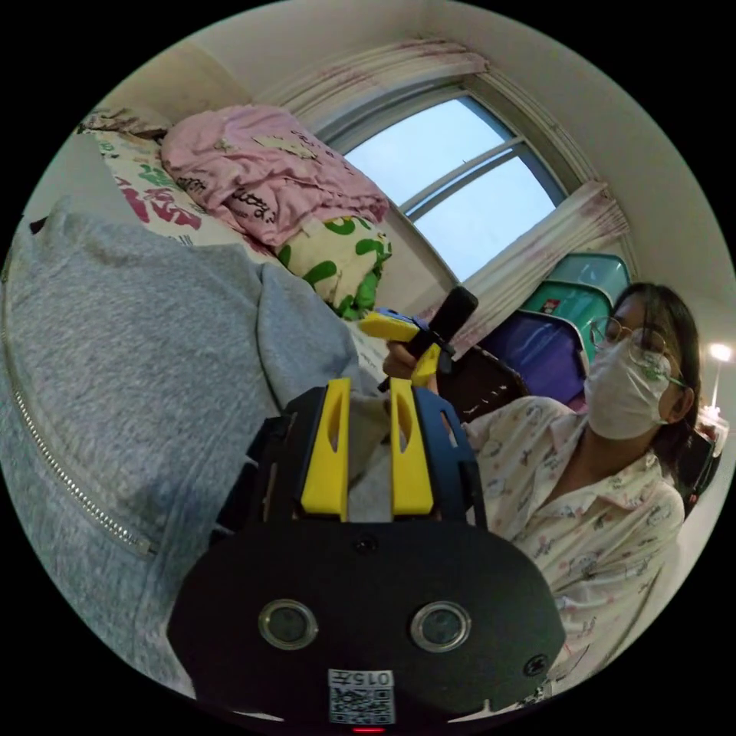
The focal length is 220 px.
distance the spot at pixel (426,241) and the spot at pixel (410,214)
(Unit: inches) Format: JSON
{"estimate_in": 19.0}
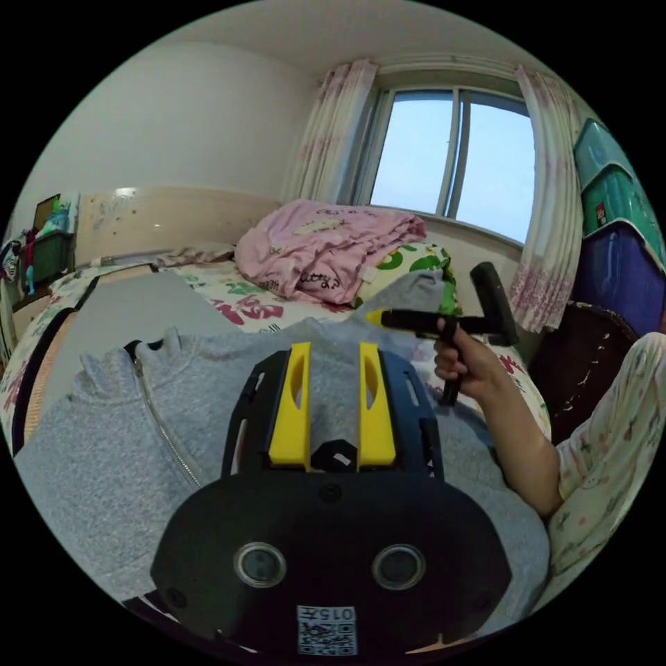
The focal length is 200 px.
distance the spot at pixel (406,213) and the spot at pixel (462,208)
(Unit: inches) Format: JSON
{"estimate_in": 40.3}
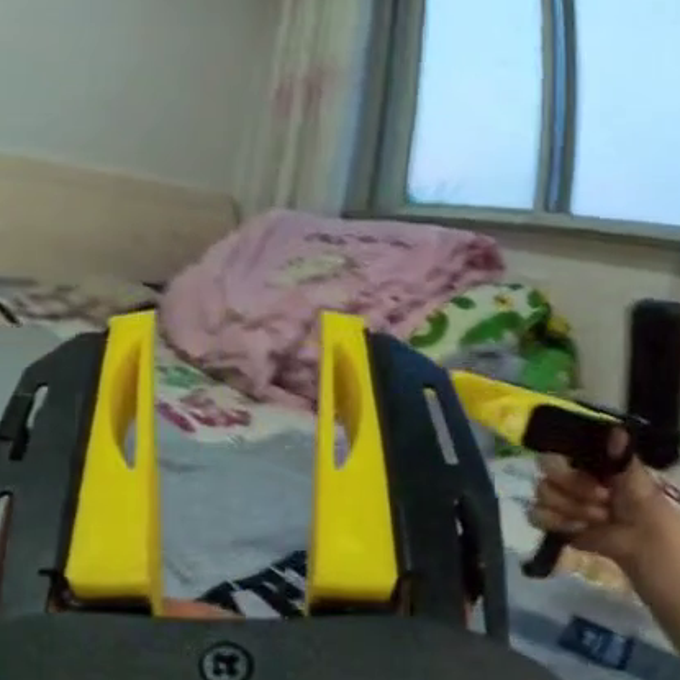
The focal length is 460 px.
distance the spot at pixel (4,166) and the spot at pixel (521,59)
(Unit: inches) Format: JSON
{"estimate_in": 129.3}
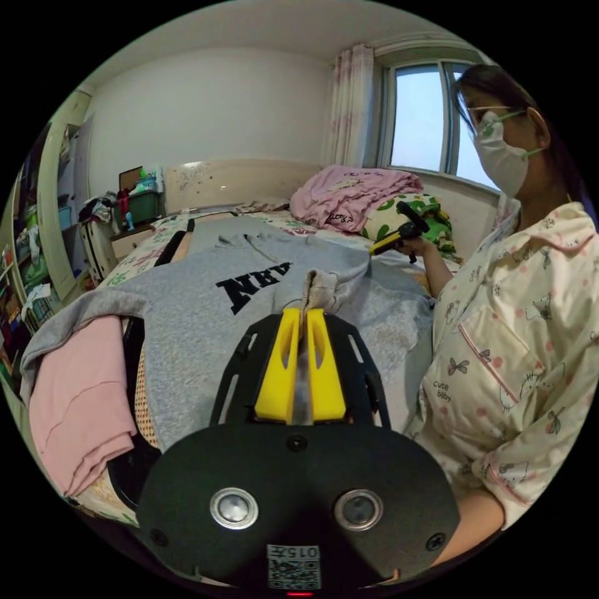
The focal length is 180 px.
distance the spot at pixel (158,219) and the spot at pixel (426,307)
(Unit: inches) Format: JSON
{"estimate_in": 124.8}
